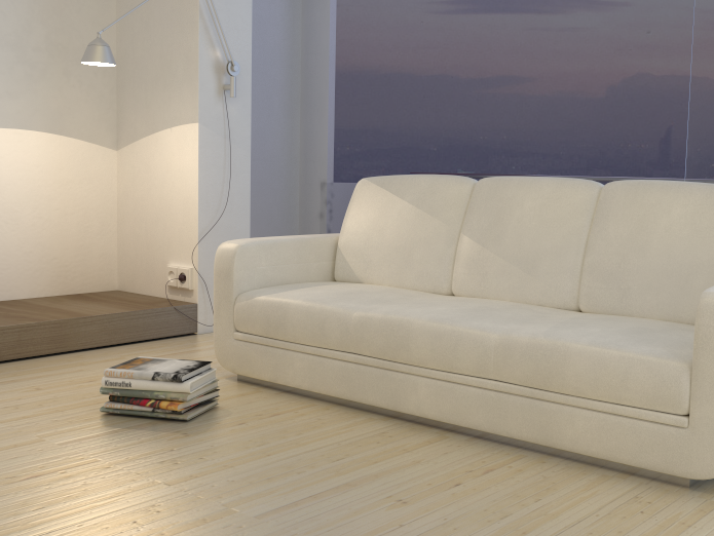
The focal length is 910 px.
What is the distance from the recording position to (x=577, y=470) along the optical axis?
2642 mm

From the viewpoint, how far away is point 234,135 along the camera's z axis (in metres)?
4.86

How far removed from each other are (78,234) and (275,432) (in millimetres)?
2480

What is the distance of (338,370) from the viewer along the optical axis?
334cm

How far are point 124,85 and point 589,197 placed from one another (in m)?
2.83

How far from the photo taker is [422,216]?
380cm

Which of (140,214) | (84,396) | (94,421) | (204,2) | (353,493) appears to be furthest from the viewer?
(140,214)

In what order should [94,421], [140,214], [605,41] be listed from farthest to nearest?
[605,41]
[140,214]
[94,421]

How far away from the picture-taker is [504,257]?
11.4 ft

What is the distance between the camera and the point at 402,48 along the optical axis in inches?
427

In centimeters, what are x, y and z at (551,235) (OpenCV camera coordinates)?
(73, -12, 338)

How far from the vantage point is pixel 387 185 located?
400 cm

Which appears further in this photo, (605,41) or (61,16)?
(605,41)

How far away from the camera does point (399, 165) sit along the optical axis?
11.0m

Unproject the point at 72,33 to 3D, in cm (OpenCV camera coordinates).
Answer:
(-149, -124, 491)

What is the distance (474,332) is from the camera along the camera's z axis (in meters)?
2.93

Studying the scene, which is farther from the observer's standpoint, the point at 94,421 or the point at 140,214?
the point at 140,214

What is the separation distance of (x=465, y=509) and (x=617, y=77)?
939 cm

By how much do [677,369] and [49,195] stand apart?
11.6 ft

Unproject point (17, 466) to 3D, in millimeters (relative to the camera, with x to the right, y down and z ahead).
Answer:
(-957, 563, 2656)

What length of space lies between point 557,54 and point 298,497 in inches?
366

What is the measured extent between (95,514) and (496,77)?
9317 mm

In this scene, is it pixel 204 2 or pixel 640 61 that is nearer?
pixel 204 2
